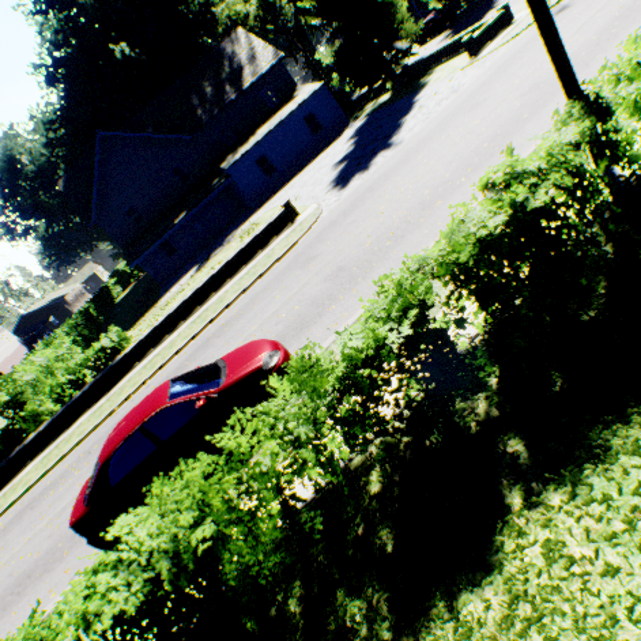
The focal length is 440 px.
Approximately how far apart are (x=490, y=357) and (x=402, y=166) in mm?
11795

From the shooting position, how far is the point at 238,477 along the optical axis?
14.9ft

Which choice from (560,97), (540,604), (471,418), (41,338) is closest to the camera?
(540,604)

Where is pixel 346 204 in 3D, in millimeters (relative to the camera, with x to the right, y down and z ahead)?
(1021, -4411, 16620)

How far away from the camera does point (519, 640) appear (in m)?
3.27

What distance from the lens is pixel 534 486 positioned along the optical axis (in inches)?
160

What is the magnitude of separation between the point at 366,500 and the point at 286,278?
1021cm

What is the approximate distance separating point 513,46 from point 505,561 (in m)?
20.3

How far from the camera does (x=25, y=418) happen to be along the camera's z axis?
815 inches

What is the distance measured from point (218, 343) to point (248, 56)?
33496 millimetres

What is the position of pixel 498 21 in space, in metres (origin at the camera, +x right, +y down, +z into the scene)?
(8.76, -14.66, 21.21)

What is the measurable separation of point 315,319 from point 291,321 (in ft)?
3.47

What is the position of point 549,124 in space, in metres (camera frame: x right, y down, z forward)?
(5.33, -4.57, 9.97)

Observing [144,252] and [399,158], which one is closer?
[399,158]

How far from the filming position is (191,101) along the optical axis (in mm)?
37962

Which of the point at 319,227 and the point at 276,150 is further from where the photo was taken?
the point at 276,150

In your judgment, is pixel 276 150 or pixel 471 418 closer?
pixel 471 418

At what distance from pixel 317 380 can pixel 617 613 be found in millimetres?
3018

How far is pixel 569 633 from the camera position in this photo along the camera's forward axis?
309 cm

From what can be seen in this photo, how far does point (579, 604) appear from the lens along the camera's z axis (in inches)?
124

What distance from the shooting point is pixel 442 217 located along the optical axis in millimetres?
10073

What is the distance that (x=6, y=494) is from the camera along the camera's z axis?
698 inches

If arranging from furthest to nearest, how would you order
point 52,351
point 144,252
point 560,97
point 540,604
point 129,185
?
point 129,185, point 144,252, point 52,351, point 560,97, point 540,604
